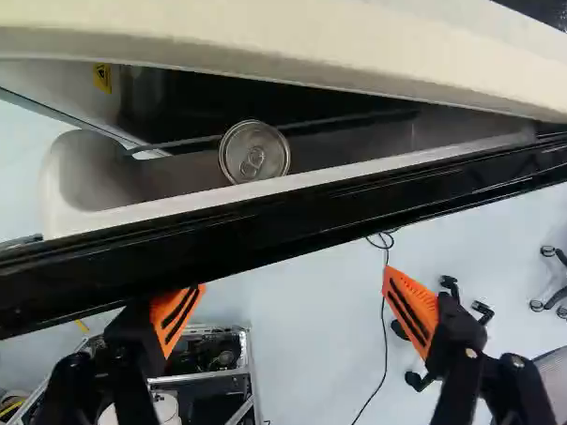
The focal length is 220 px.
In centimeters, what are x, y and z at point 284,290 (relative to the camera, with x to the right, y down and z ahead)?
(0.6, 34.6, 97.8)

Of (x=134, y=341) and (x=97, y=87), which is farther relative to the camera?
(x=97, y=87)

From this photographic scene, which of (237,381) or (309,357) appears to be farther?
(309,357)

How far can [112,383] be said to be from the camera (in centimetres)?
9.3

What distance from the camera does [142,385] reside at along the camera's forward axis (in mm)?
91

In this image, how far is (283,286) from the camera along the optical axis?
3.195ft

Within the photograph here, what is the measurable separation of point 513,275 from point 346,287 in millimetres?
1172

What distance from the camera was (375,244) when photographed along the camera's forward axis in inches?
41.81

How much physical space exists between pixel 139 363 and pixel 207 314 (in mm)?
911

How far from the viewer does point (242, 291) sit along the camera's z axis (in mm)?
934

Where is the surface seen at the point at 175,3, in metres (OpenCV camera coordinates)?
(-0.048, -0.093, 0.104)

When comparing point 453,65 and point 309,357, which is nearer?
point 453,65

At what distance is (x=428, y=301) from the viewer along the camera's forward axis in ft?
0.417

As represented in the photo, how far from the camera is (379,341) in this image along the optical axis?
3.728 ft

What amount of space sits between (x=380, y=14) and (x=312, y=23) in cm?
3.6

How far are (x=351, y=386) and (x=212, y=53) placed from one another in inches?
58.34

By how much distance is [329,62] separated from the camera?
0.109 m
